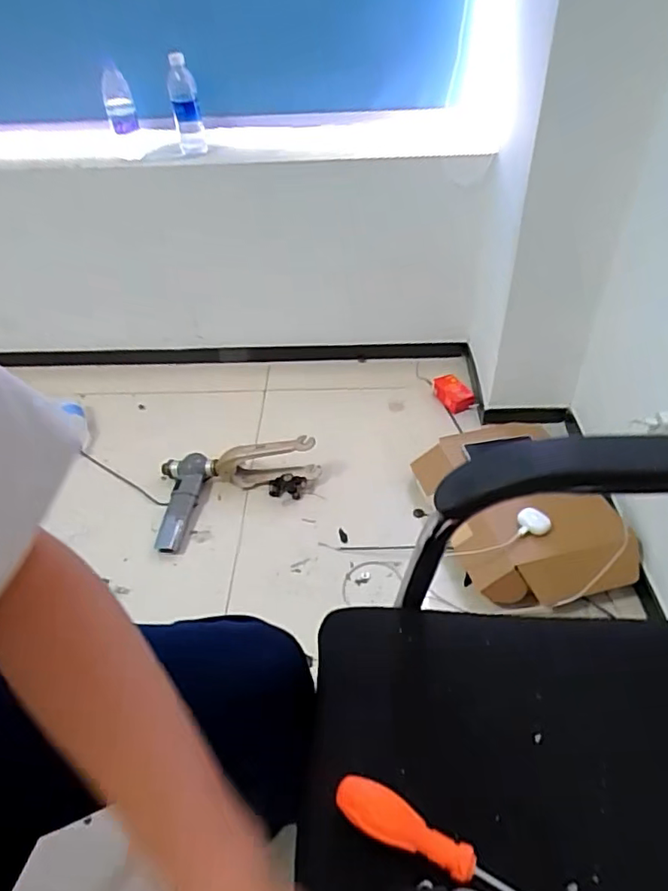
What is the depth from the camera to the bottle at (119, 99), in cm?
130.2
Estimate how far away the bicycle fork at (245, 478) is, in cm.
126.8
